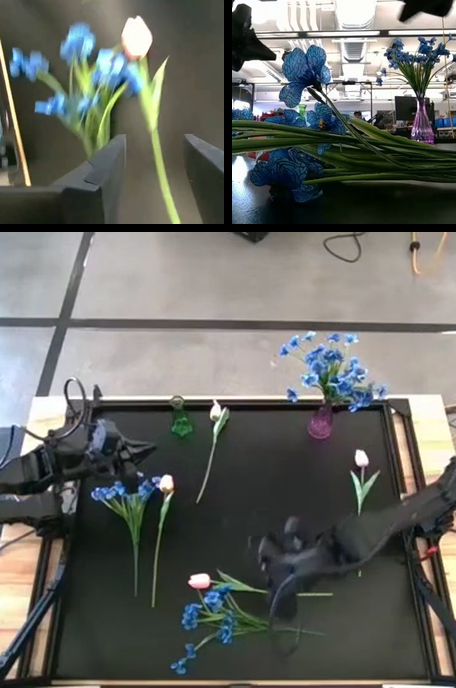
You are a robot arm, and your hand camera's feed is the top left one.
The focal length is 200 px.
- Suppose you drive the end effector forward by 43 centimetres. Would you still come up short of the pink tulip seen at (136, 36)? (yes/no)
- no
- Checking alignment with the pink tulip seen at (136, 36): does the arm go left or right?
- left
